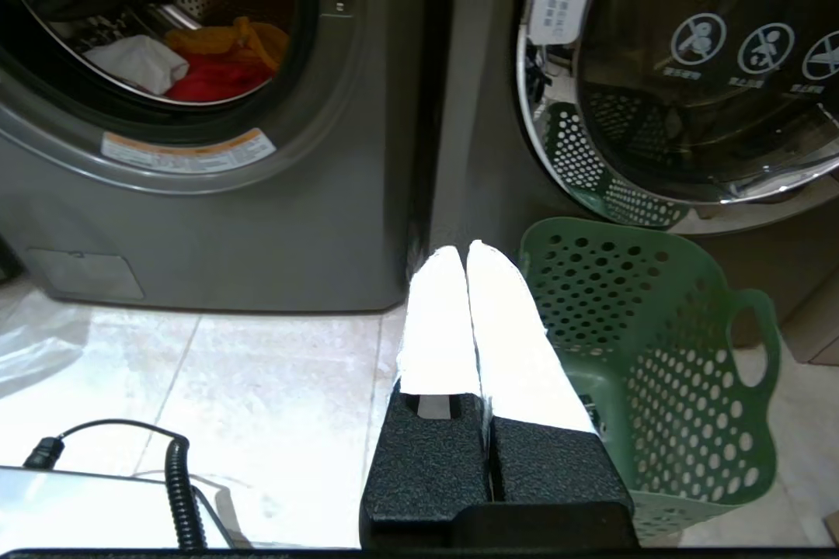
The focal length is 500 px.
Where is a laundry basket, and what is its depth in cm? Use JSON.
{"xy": [655, 366], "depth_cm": 77.0}
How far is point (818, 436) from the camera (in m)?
0.849
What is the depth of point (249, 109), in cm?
67.6
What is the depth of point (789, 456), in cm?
82.1
